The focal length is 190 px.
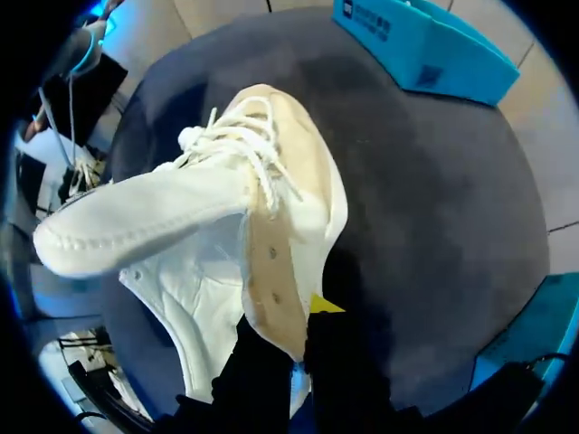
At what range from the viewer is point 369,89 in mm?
215

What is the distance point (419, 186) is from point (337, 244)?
116mm

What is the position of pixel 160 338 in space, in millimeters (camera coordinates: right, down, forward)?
(-200, 164, 174)

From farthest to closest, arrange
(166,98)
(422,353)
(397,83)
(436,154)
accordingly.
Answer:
(166,98), (397,83), (436,154), (422,353)

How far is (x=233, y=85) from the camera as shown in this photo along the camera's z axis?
24.0 centimetres

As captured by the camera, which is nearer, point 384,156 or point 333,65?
point 384,156

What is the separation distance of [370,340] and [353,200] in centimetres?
14.7

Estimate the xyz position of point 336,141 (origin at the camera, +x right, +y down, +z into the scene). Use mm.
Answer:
(39, -92, 201)

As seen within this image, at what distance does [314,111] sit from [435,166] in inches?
6.59

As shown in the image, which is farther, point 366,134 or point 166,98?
point 166,98

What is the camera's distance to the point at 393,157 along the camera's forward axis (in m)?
0.192

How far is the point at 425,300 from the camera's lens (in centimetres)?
15.9

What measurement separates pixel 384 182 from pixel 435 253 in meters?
0.097

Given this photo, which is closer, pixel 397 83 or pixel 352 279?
pixel 352 279

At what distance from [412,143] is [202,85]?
0.368 meters

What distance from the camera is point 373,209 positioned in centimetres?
18.3

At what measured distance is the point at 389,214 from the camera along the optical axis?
181 mm

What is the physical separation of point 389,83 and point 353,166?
0.588ft

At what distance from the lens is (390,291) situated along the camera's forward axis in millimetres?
166

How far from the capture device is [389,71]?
0.216 m

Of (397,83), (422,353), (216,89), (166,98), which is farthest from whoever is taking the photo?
(166,98)

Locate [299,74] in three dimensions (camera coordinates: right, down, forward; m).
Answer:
(-0.004, -0.230, 0.231)

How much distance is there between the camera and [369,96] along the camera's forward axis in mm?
212
